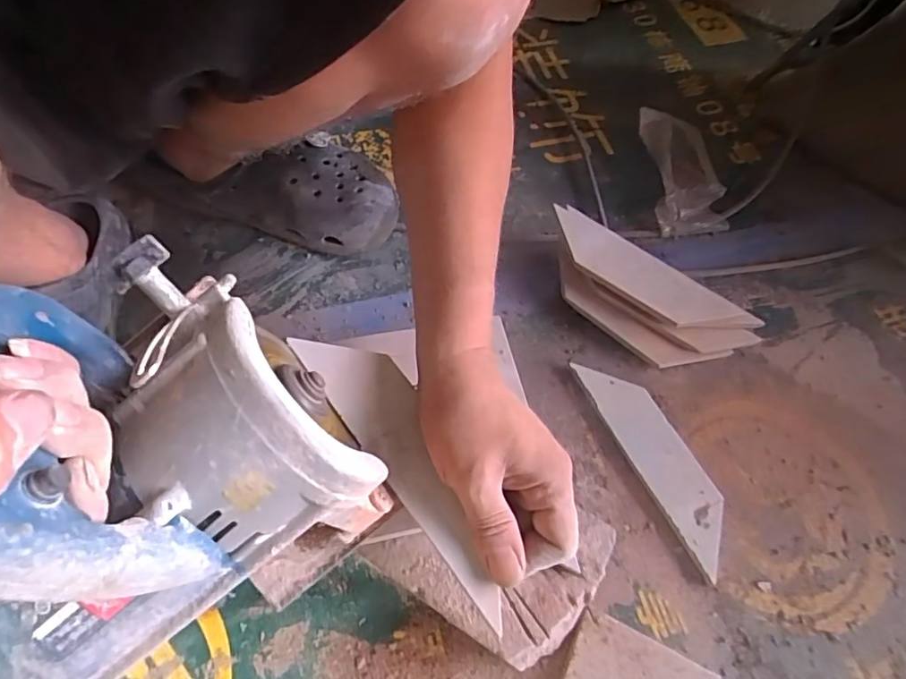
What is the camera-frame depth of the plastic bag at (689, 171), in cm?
56.7
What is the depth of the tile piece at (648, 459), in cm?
43.6
